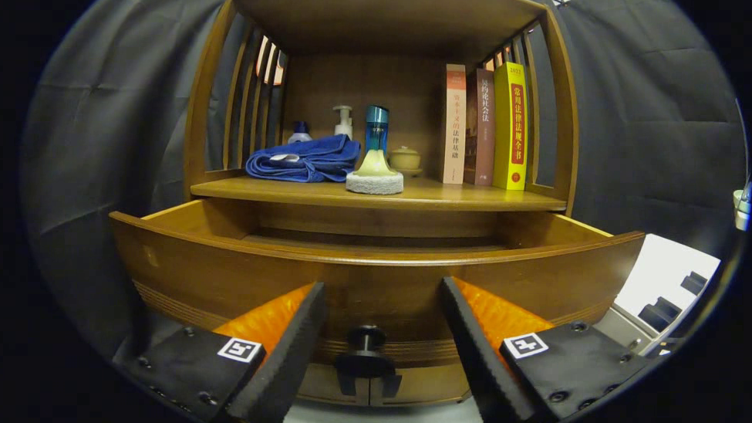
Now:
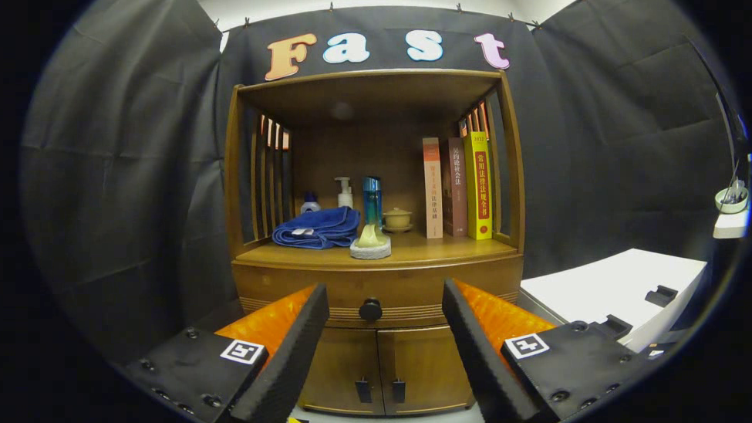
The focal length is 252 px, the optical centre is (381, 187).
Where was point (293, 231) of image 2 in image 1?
[272, 156]
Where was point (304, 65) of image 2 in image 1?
hidden
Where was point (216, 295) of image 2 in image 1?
hidden
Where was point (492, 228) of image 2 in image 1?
[526, 178]
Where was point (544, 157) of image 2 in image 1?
hidden
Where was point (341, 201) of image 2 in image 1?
[338, 132]
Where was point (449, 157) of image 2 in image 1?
[476, 89]
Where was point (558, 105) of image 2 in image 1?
[579, 75]
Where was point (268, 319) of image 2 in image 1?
on the gripper
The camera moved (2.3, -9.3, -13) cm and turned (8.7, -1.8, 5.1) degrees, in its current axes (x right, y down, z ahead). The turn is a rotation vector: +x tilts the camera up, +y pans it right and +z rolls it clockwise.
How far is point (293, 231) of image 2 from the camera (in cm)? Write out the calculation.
Match in image 1: (272, 156)
Lens distortion: too large to triangulate
Estimated depth: about 54.2 cm
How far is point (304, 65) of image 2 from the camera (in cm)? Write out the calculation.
Match in image 1: hidden, so can't triangulate
Estimated depth: about 110.0 cm
